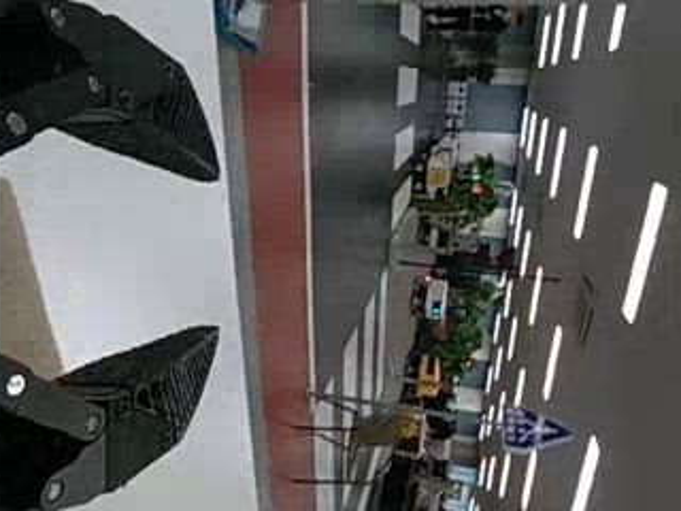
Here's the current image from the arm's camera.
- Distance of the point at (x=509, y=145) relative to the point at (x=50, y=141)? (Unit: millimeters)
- 13138 mm or so.
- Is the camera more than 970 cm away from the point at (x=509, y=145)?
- Yes
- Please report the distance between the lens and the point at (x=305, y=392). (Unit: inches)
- The point at (x=305, y=392) sits about 150.4 in away.
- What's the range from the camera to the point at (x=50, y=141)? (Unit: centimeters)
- Looks like 36.7 cm.
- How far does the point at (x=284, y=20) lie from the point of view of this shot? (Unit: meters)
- Around 2.777 m.
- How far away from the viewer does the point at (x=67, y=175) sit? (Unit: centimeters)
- Its depth is about 38.5 cm.
